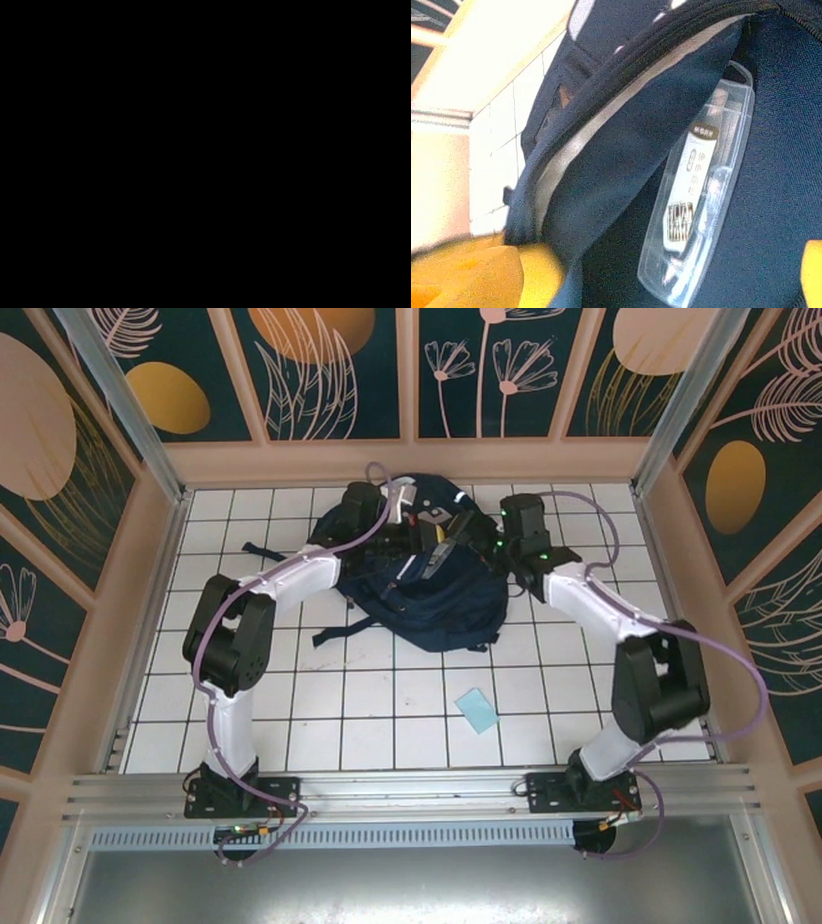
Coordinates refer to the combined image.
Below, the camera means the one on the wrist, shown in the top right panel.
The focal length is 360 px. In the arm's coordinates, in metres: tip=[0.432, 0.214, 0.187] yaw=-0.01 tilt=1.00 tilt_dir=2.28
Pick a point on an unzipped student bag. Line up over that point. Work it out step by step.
Unzipped student bag: pixel (816, 137)
Spot straight below the gripper: (817, 239)
Offset right in the image ≈ 0.005 m
Offset up in the image ≈ 0.046 m
Image right, in the arm's axes = (cos(yaw), sin(yaw)) = (cos(-0.01), sin(-0.01)) = (1.000, -0.010)
Image up, in the arm's axes = (-sin(yaw), cos(yaw)) = (0.010, 1.000)
Move = offset right × image right + offset up × image up = 0.005 × (1.000, -0.010) + 0.046 × (0.010, 1.000) = (0.005, 0.046) m
Target = tip + move = (0.432, 0.214) + (0.005, 0.046) = (0.437, 0.260) m
Length of the move = √(0.005² + 0.046²) = 0.046 m
Lined up before the move (within 0.02 m)? 0.046 ≥ 0.02, so no
